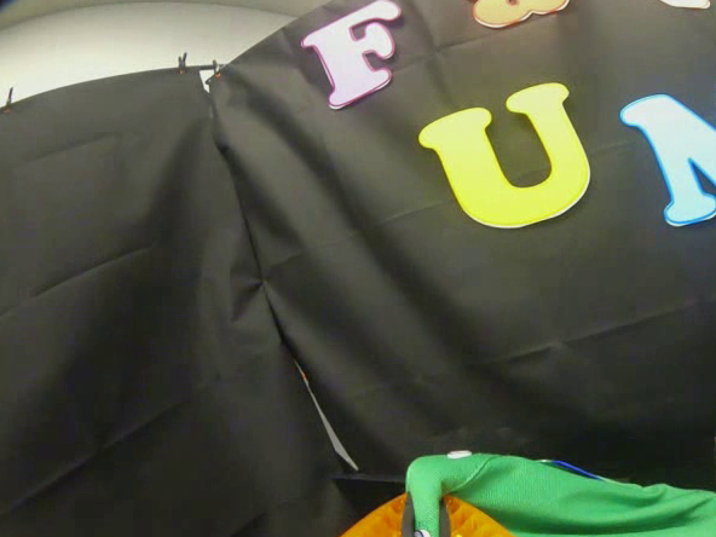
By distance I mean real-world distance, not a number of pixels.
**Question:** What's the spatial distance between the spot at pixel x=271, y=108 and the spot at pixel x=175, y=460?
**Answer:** 96.2 cm

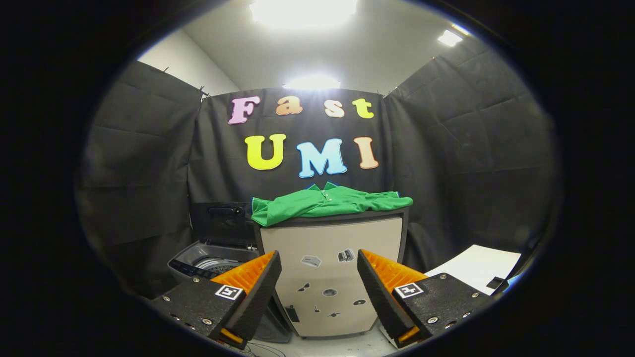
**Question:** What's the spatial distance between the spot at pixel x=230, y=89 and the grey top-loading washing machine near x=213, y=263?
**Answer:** 291.0 cm

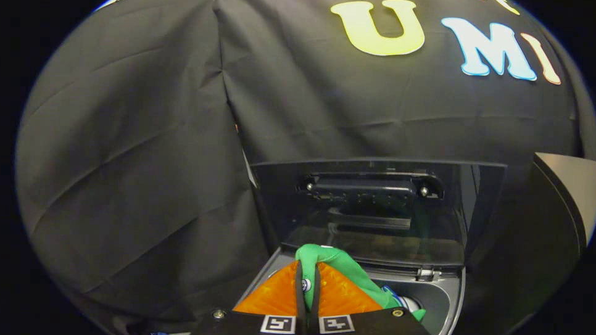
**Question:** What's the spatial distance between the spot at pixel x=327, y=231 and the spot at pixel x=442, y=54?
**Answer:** 74.4 cm

